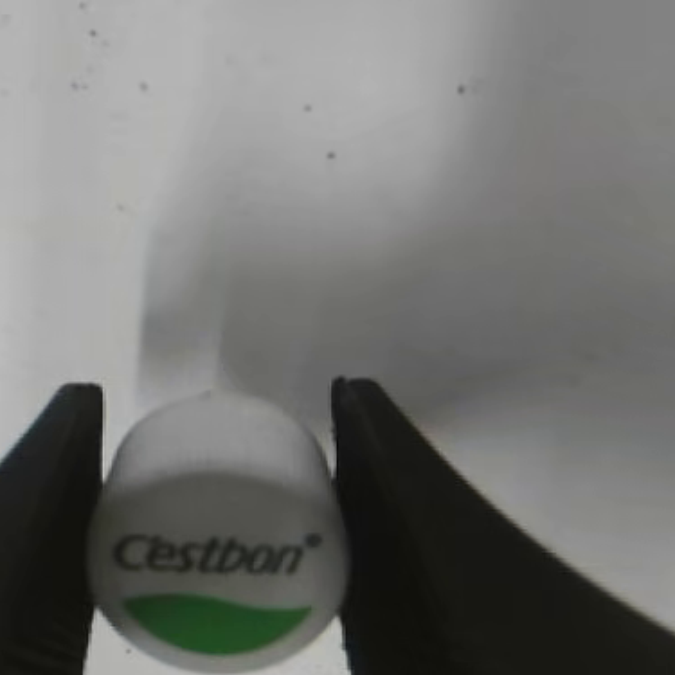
Input: I'm about to grab the white cap. How wide is it (centimetres)?
Output: 2.9 centimetres
